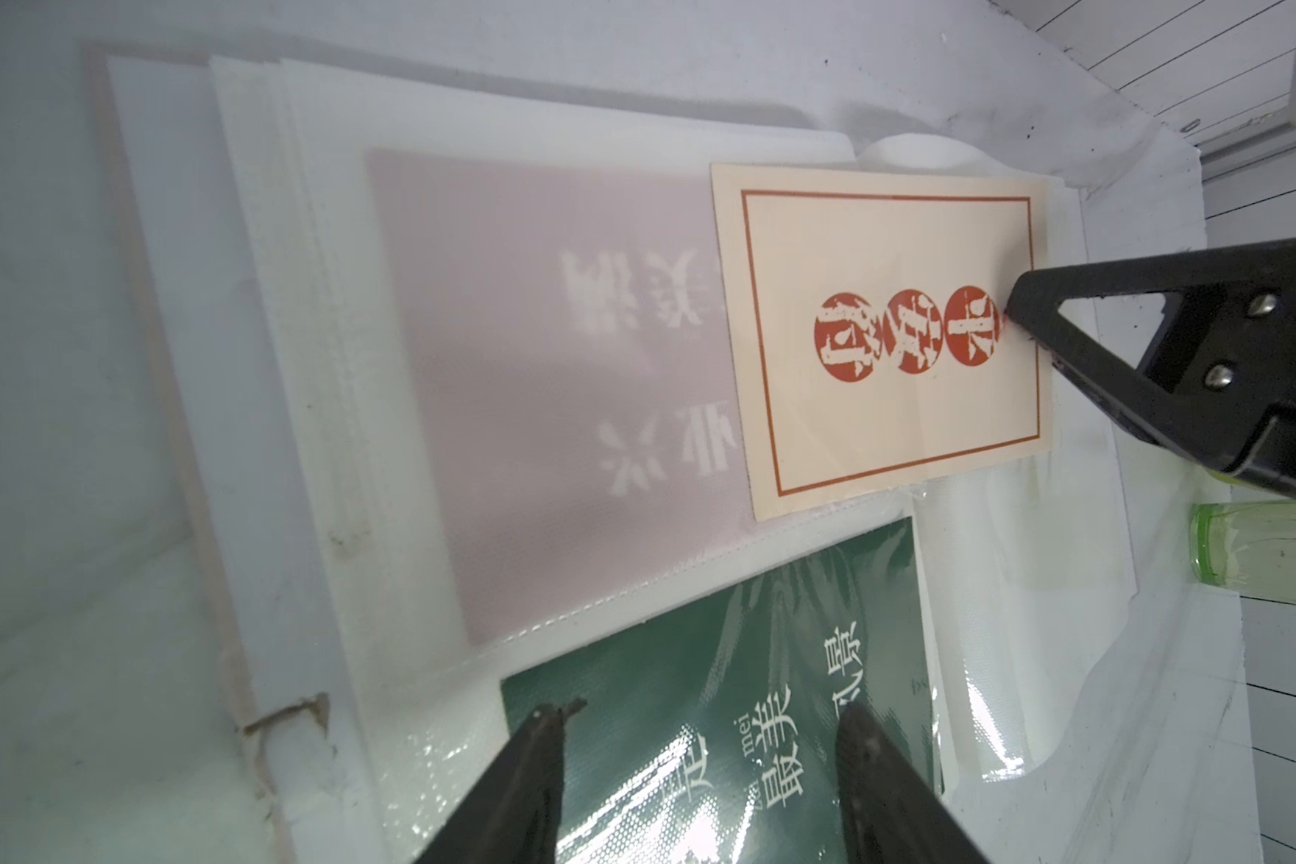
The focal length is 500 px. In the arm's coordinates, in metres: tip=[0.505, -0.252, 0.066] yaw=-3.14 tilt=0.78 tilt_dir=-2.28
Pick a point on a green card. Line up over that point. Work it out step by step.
Green card: at (717, 691)
Spot straight below the gripper: (601, 664)
Error right in the picture ~ 0.035 m
Error up in the picture ~ -0.012 m
Picture right, in the arm's axes = (cos(yaw), sin(yaw)) = (cos(-3.14), sin(-3.14)) = (-1.000, -0.002)
Picture up, in the arm's axes = (-sin(yaw), cos(yaw)) = (0.002, -1.000)
Move = error right * picture right + error up * picture up = 0.035 * (-1.000, -0.002) + (-0.012) * (0.002, -1.000) = (-0.035, 0.012) m
Target = tip + move = (0.505, -0.252) + (-0.035, 0.012) = (0.470, -0.240) m
Length of the move = sqrt((-0.035)**2 + 0.012**2) = 0.037 m
Already lined up (within 0.02 m)? 0.037 >= 0.02, so no
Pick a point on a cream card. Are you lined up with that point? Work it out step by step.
Cream card: at (893, 381)
Spot straight below the gripper: (601, 664)
Error right in the picture ~ 0.102 m
Error up in the picture ~ 0.078 m
Picture right, in the arm's axes = (cos(yaw), sin(yaw)) = (cos(-3.14), sin(-3.14)) = (-1.000, -0.002)
Picture up, in the arm's axes = (-sin(yaw), cos(yaw)) = (0.002, -1.000)
Move = error right * picture right + error up * picture up = 0.102 * (-1.000, -0.002) + 0.078 * (0.002, -1.000) = (-0.102, -0.078) m
Target = tip + move = (0.505, -0.252) + (-0.102, -0.078) = (0.403, -0.330) m
Length of the move = sqrt((-0.102)**2 + (-0.078)**2) = 0.128 m
Lined up (within 0.02 m)? 0.128 >= 0.02, so no
